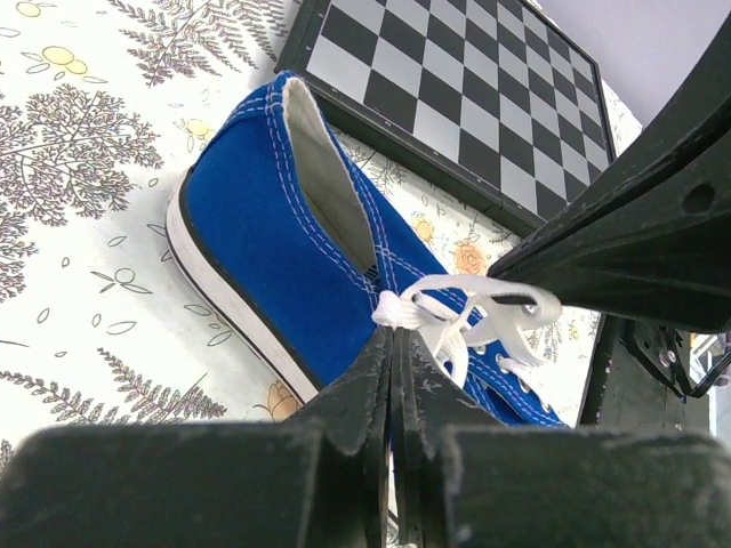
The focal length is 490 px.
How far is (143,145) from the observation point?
8.76 inches

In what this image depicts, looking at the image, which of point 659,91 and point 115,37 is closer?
point 115,37

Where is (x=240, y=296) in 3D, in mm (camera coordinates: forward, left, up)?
(188, 46, -8)

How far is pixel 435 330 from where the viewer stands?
16.4 cm

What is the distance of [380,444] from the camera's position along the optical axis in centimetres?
6.8

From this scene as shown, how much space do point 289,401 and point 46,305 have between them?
3.68 inches

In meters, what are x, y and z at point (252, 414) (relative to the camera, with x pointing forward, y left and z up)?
(0.196, 0.044, -0.055)

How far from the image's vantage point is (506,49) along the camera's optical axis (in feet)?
1.381

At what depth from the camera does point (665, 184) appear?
125mm

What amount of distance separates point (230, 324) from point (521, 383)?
127mm

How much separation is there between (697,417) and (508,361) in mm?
265

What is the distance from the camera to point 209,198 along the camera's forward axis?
0.183 m

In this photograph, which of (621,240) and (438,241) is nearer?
(621,240)

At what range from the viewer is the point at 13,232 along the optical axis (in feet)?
0.594

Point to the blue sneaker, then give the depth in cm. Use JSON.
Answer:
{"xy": [262, 240], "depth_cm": 17.8}

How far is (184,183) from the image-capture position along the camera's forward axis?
193 mm

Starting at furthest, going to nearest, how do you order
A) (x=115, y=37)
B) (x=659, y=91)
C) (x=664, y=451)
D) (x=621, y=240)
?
(x=659, y=91), (x=115, y=37), (x=621, y=240), (x=664, y=451)

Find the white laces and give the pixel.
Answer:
(448, 282)

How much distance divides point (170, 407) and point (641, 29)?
658mm
